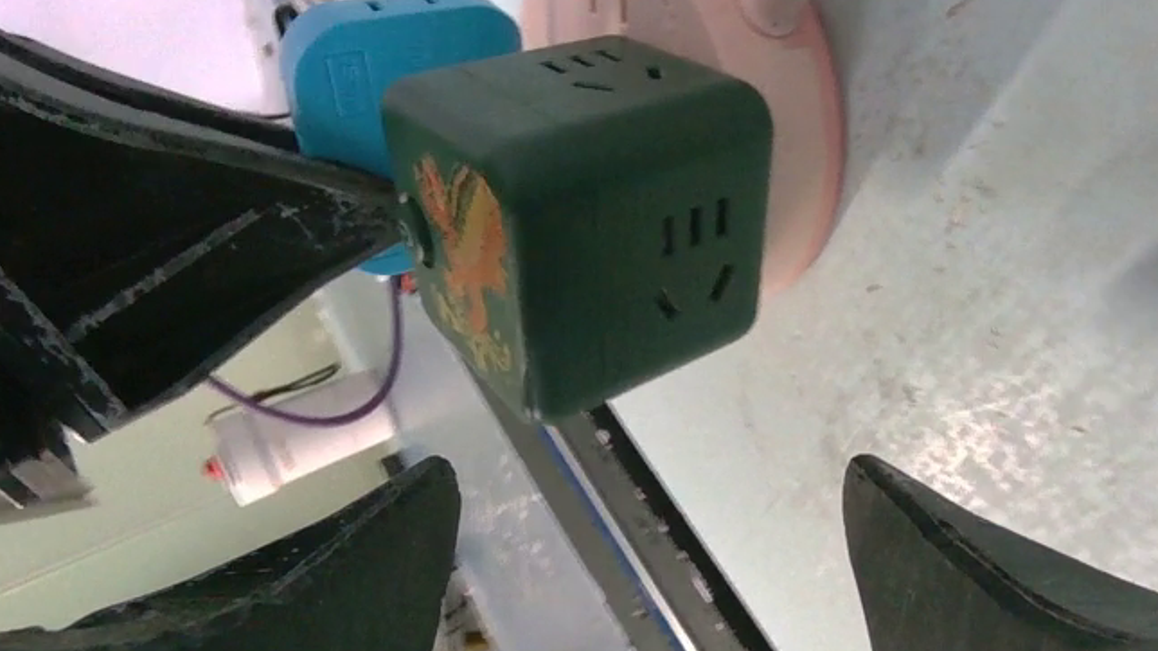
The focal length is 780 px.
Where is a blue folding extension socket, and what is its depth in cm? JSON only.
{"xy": [362, 42], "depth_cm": 16.7}
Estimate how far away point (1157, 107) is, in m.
0.117
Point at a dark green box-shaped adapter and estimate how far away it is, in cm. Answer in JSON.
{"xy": [585, 150], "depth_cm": 12.5}
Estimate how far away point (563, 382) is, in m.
0.142
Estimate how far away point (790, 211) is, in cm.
18.2
